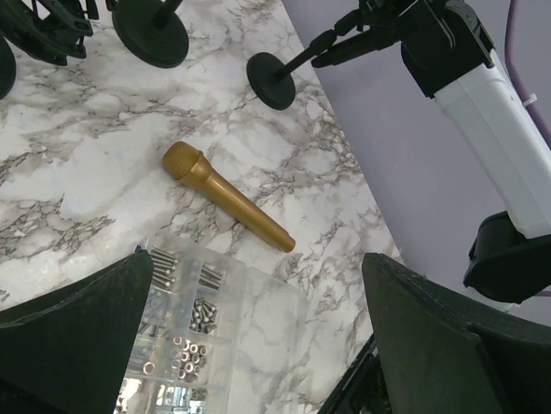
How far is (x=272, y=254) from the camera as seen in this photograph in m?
0.56

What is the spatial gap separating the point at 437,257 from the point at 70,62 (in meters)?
0.79

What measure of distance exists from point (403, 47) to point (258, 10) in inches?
19.19

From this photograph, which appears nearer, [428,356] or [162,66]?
[428,356]

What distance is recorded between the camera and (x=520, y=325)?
0.07 metres

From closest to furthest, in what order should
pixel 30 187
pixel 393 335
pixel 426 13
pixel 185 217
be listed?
pixel 393 335
pixel 426 13
pixel 30 187
pixel 185 217

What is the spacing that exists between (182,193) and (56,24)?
0.835 ft

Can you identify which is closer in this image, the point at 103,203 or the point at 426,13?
the point at 426,13

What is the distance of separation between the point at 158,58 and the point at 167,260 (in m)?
0.28

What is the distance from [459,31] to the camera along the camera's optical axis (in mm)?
312

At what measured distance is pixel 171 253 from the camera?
0.45 m

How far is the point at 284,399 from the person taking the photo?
49.9 cm

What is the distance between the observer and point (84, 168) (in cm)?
40.6

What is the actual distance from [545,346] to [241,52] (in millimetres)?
678

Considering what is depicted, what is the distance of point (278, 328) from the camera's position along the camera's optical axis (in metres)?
0.53

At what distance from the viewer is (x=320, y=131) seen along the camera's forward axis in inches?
29.62

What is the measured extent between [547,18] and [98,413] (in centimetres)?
78.2

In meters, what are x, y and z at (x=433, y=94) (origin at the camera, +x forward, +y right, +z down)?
(0.344, 0.148, -0.105)

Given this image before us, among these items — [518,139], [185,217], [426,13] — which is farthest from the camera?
[185,217]

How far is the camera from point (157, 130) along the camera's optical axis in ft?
1.59

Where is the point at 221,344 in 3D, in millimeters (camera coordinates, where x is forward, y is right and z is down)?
(453, -68, 173)

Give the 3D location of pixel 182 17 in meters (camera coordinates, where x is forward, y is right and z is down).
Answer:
(0.579, -0.147, -0.299)

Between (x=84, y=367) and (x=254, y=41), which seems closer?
(x=84, y=367)
